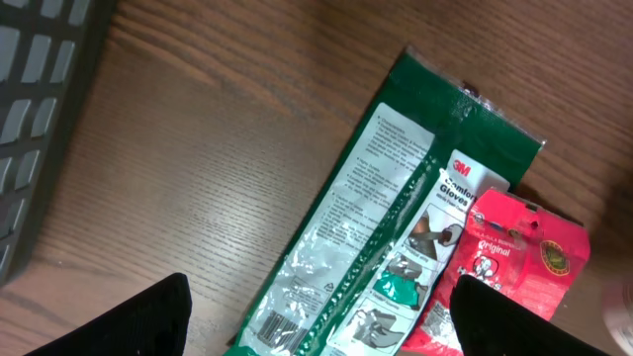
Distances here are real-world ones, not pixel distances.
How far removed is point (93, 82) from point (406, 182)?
0.25 meters

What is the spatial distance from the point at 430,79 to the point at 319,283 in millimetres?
187

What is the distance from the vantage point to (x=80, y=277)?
0.904ft

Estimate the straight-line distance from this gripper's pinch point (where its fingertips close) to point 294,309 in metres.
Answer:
0.20

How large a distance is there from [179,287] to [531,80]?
0.935 ft

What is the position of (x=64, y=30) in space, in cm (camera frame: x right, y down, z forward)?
(-14.2, -8.3, 17.7)

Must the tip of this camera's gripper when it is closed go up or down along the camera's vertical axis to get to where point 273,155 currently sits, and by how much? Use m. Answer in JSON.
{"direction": "up", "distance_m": 0.052}

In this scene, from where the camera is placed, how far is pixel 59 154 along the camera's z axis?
0.791ft

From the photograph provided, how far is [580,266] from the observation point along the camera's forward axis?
0.26 m

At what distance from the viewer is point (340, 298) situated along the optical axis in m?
0.27

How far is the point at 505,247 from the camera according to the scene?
0.814 feet

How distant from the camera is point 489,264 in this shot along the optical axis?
24.9 centimetres

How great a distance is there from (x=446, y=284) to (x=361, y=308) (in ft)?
0.24

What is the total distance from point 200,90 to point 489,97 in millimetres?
227

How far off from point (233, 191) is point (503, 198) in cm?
21.6

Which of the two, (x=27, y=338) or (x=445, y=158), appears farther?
(x=27, y=338)

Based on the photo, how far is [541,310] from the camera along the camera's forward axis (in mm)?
256

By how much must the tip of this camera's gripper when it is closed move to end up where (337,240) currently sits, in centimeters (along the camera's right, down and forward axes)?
(1.6, 1.8, 16.9)

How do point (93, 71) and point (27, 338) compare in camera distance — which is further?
point (27, 338)

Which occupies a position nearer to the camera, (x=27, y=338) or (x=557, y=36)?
(x=557, y=36)

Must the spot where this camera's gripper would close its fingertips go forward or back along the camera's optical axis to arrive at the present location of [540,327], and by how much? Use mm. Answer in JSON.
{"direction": "back", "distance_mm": 33}

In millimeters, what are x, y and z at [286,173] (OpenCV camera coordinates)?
(-26, -4, 261)

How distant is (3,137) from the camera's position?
0.557 ft

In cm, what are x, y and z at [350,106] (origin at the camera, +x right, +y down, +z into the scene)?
(2.5, -5.6, 25.2)

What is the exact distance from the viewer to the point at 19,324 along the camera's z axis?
28.3 centimetres
